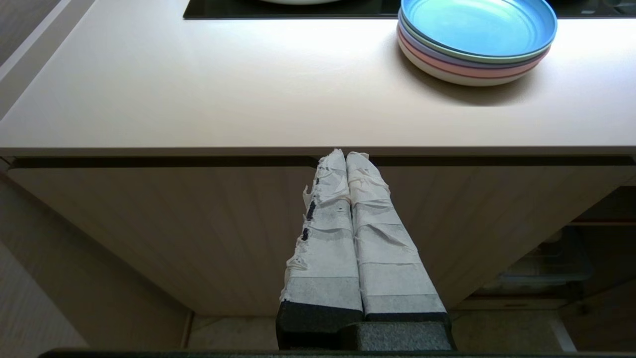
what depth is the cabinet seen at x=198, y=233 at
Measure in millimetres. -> 564
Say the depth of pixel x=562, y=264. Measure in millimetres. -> 982
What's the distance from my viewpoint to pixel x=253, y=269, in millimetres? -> 716
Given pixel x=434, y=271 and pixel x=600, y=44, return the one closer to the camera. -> pixel x=600, y=44
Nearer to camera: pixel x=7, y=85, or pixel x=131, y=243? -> pixel x=7, y=85
